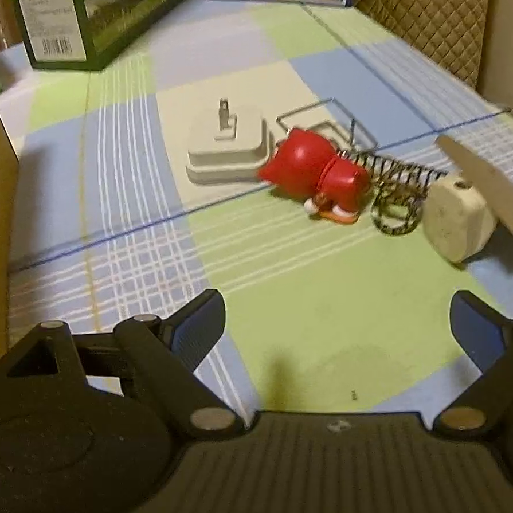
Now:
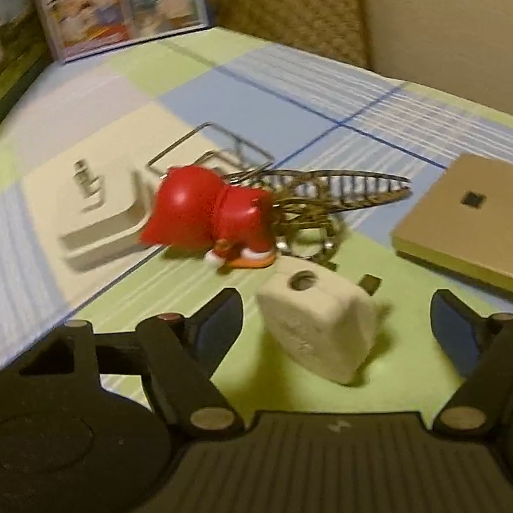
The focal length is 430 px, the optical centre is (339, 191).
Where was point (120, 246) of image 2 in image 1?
[239, 174]
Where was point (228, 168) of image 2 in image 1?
[340, 141]
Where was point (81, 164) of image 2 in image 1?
[224, 102]
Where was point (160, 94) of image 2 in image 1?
[293, 56]
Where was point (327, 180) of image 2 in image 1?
[418, 173]
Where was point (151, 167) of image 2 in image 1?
[280, 121]
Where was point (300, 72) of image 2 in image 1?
[417, 75]
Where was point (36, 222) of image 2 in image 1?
[164, 133]
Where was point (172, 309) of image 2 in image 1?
[267, 233]
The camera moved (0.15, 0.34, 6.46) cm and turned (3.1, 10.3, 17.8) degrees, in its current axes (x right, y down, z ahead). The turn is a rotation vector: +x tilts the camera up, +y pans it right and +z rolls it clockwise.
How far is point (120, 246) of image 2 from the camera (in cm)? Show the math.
Same point in image 1: (239, 174)
Lens distortion: too large to triangulate
Depth by eye ~ 21.7 cm
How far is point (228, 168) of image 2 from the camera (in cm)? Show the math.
Same point in image 1: (340, 141)
Lens distortion: small
Corrected for the turn = (340, 141) rotated by (-3.1, -10.3, -17.8) degrees = (251, 178)
Shift in x = 251 - 228 = 23 px
Pixels from centre = 251 - 339 = -88 px
Depth = (focal length * move right - pixels from centre * move ahead) / shift = (430 * 0.15 - (-88) * 6.46) / 23 = (64.5 - (-568.48)) / 23 = 632.98 / 23 = 27.5 cm
